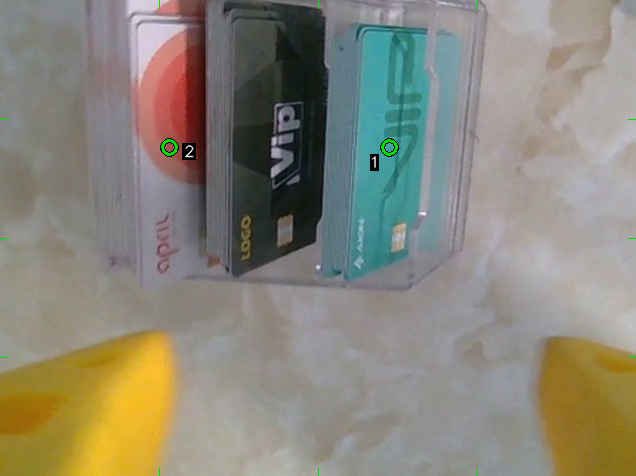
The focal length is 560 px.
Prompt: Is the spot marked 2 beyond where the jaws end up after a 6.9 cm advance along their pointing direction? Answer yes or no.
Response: yes

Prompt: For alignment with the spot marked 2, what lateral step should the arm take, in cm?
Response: About 6.0 cm to the left, I think.

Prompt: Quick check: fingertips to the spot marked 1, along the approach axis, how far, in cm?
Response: Estimated 10.8 cm.

